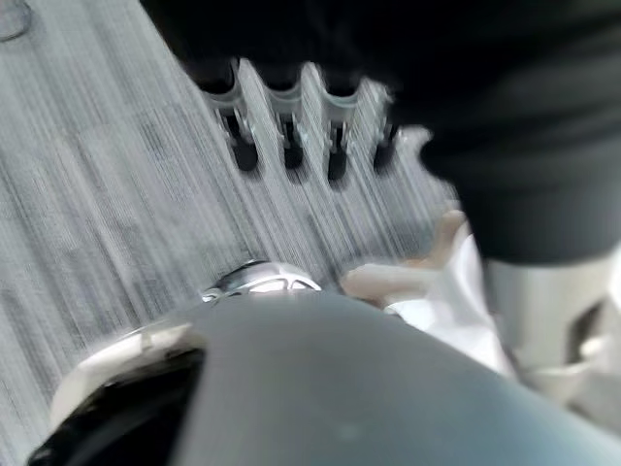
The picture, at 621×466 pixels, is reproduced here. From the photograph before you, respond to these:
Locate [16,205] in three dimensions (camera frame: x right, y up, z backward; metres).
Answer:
(-0.603, 0.073, -0.583)

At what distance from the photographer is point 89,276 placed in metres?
0.586

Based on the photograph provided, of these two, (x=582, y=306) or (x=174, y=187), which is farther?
(x=174, y=187)

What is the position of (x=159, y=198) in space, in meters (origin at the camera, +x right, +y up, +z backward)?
(-0.339, 0.093, -0.627)

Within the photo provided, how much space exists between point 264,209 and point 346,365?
58.3 centimetres

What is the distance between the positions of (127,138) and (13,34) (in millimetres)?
328

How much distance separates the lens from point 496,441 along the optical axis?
0.087 meters

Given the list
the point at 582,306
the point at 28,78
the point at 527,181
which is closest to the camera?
the point at 527,181

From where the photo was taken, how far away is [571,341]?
0.107 meters

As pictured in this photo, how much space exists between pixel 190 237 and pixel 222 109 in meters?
0.553

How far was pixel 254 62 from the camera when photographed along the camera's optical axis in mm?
89

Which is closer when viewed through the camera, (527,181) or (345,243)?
(527,181)

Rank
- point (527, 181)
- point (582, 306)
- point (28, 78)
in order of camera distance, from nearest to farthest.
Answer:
point (527, 181)
point (582, 306)
point (28, 78)

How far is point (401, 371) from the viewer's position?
113 millimetres

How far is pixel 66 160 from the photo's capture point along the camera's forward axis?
596 millimetres

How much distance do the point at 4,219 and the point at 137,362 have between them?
73.4 cm

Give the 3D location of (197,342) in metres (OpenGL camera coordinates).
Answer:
(-0.047, -0.039, -0.115)

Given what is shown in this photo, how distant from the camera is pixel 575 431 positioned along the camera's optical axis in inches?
3.61

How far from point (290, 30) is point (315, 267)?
2.026ft

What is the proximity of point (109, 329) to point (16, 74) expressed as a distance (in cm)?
55.4

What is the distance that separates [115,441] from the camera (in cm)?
10.3

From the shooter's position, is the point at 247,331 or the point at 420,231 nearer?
the point at 247,331

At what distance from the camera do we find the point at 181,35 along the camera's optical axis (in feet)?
0.272
